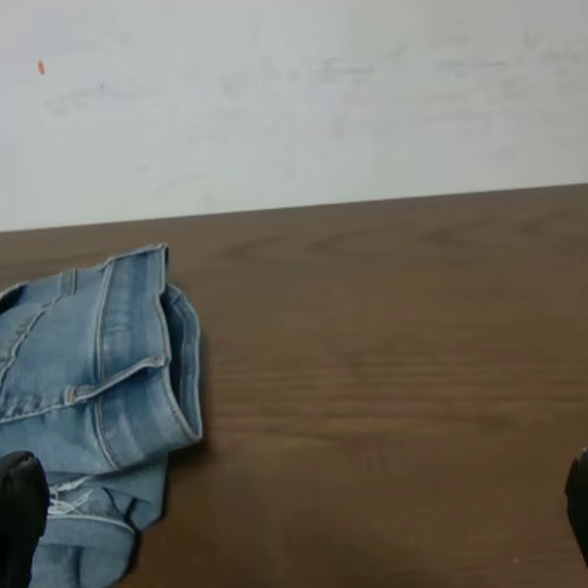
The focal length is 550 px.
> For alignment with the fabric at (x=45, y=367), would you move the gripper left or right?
left
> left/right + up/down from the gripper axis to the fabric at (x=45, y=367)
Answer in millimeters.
left 135; down 91
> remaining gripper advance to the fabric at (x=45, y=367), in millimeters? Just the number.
163
